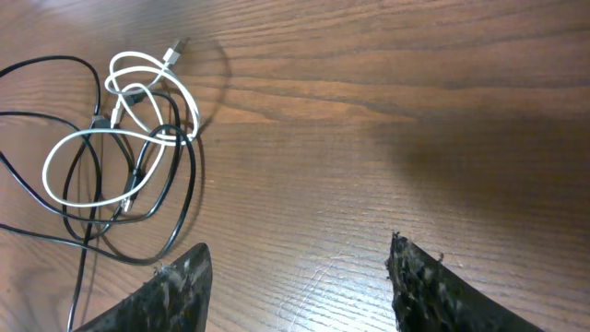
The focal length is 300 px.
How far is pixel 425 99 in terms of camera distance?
185mm

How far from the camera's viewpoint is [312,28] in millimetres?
237

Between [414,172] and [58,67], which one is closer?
[414,172]

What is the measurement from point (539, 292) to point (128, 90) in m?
0.39

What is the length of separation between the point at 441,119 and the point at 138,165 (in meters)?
0.28

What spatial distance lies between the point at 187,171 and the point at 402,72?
199mm

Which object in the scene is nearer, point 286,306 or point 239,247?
point 286,306

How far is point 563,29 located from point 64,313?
497 mm

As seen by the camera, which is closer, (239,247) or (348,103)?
(348,103)

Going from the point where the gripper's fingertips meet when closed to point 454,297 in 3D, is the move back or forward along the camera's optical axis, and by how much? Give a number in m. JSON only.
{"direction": "back", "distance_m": 0.033}

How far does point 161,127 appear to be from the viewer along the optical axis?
293mm

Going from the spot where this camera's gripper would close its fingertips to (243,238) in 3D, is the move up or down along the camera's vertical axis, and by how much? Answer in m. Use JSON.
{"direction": "down", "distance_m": 0.022}

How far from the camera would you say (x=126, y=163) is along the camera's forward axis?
0.33 meters

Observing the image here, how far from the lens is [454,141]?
0.566 feet

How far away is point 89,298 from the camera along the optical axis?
314 mm

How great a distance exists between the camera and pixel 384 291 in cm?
17.6

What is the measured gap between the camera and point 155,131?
0.30 m

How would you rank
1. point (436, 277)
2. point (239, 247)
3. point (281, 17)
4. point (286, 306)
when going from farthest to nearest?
point (281, 17)
point (239, 247)
point (286, 306)
point (436, 277)

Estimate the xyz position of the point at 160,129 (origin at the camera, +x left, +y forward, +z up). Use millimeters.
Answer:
(130, 296, 35)

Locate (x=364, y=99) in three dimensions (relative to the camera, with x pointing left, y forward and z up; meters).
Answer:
(-0.050, 0.205, 0.045)

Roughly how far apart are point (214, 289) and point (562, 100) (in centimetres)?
25.5

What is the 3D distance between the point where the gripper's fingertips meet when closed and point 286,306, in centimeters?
12.6

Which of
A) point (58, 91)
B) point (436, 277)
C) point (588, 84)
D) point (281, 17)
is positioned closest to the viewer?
point (436, 277)

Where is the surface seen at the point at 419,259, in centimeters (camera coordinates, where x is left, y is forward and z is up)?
(-3.4, 7.9, -2.5)

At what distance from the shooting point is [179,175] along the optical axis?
11.06 inches

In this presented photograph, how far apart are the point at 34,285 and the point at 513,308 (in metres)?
0.50

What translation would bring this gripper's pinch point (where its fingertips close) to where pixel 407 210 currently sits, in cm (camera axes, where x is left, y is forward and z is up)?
(-6.9, 8.4, 0.7)
